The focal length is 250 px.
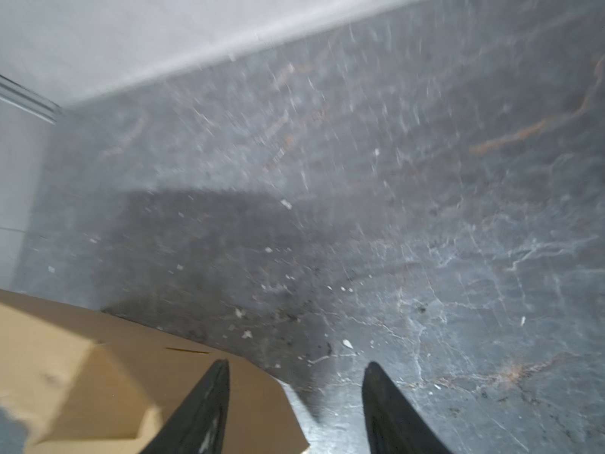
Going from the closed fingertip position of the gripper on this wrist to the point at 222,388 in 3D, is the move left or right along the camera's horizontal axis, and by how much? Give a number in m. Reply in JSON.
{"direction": "left", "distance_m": 0.023}

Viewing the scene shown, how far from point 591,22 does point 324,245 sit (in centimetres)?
27.5

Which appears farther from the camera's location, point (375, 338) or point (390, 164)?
point (390, 164)

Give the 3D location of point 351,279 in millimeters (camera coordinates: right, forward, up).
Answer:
(47, 247, -48)

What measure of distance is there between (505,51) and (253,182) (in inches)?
10.75

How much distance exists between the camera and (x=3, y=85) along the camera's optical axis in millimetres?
536

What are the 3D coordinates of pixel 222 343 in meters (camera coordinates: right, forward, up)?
(-0.092, 0.289, -0.126)

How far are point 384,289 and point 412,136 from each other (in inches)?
5.51

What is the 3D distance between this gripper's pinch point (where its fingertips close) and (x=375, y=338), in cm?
15.7

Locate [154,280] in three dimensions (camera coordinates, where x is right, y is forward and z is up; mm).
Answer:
(-207, 350, -70)

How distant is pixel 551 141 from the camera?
8.17 inches

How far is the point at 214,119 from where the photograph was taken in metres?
0.36

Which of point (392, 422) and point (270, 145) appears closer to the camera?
point (392, 422)

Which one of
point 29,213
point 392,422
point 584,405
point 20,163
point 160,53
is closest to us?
point 392,422

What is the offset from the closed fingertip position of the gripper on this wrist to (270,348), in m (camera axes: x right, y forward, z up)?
(-0.030, 0.171, -0.069)

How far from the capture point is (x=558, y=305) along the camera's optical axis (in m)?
0.19

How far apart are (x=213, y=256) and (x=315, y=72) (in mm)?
246

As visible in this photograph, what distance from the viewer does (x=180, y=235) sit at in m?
0.35

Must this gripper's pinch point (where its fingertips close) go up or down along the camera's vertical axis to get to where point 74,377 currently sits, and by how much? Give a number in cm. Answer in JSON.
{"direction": "down", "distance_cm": 2.7}

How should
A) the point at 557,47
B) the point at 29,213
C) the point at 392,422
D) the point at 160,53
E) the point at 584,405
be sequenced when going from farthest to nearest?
the point at 29,213
the point at 160,53
the point at 557,47
the point at 584,405
the point at 392,422

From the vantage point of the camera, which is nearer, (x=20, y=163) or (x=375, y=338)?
(x=375, y=338)

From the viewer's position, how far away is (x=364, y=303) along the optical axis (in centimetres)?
23.8

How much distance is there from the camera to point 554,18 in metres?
0.22

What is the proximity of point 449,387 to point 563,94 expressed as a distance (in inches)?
9.33

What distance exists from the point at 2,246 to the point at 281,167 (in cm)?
71.3

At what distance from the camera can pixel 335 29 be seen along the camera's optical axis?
308 mm

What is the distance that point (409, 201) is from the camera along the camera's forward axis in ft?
0.79
